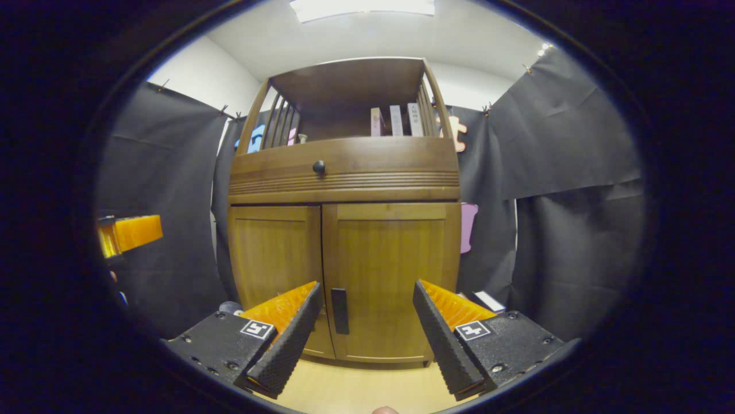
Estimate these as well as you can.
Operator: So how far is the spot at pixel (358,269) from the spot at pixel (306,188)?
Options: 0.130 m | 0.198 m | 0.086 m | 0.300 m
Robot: 0.198 m
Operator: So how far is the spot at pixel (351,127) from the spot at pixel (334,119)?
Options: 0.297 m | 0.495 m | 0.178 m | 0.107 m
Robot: 0.107 m
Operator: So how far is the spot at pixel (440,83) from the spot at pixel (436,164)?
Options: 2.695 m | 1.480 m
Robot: 1.480 m
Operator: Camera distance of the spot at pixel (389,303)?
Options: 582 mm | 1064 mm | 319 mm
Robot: 319 mm
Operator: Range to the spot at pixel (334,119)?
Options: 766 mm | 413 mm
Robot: 766 mm
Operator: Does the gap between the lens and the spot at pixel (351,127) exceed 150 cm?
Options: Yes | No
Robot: No
